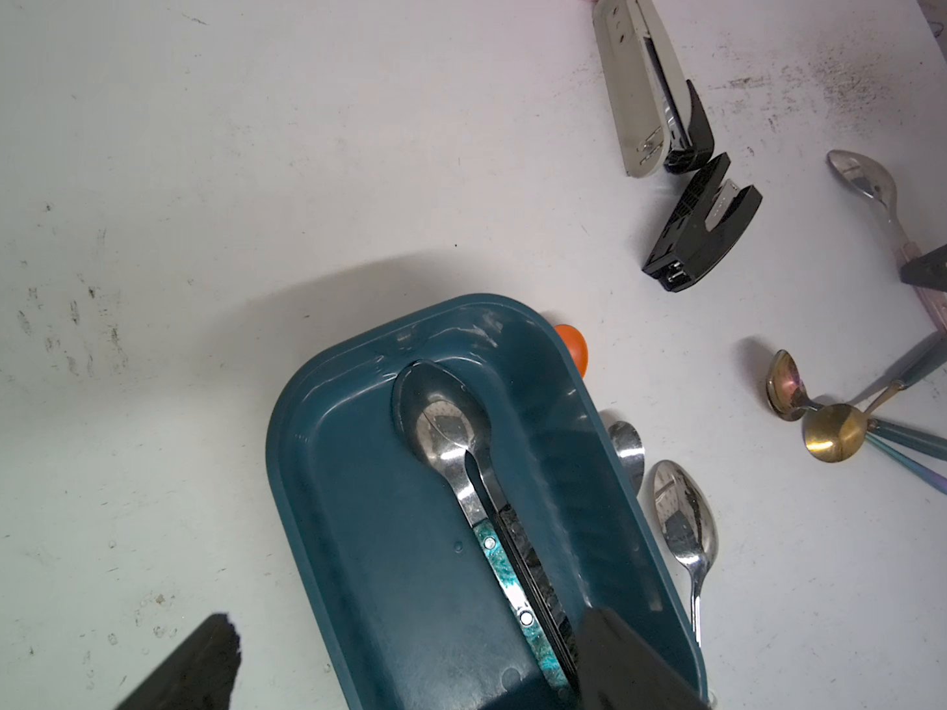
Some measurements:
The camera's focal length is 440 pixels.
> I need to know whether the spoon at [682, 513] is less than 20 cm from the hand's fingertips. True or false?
False
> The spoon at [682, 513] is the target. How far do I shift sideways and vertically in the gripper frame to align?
Right 18.2 cm, down 11.9 cm
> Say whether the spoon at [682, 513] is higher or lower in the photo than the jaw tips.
Higher
